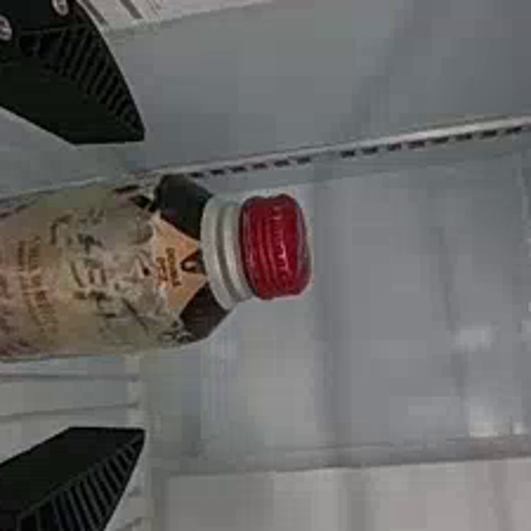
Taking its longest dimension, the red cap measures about 34mm.
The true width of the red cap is 24mm.
